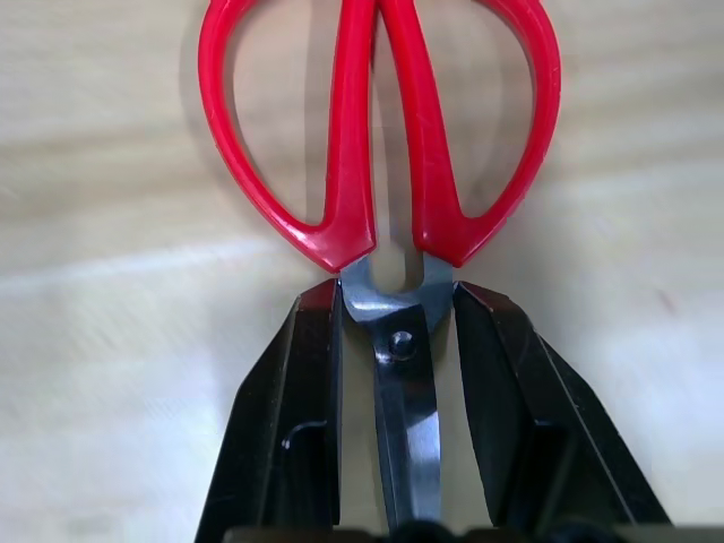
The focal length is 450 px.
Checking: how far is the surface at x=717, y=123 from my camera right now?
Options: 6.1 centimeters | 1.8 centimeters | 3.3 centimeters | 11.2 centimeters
11.2 centimeters

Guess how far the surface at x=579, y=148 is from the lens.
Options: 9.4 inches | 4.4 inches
4.4 inches

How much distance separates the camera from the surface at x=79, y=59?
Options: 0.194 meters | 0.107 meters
0.107 meters

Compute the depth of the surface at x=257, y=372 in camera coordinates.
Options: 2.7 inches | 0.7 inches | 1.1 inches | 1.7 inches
2.7 inches

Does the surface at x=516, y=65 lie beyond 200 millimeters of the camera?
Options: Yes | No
No

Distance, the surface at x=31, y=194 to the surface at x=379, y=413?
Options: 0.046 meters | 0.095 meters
0.095 meters

